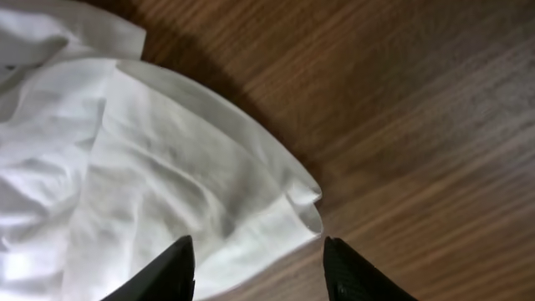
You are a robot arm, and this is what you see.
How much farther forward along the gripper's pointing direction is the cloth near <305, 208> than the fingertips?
34 mm along the approach axis.
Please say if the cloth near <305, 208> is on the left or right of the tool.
My answer: right.
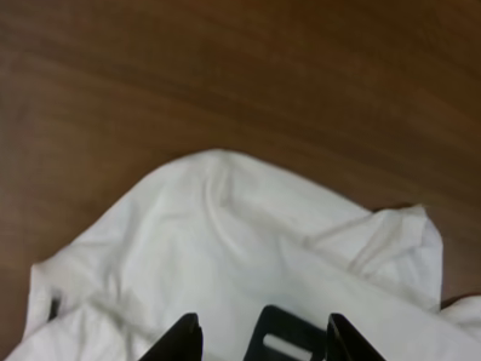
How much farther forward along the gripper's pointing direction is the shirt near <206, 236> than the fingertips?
158 mm along the approach axis.
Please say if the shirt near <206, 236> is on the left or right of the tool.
My answer: left.
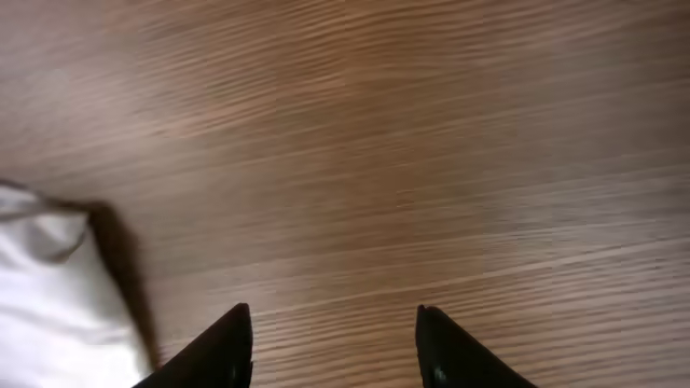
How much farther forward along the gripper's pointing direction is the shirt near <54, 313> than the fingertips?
105 mm along the approach axis.
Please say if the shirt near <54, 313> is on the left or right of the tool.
My answer: left.
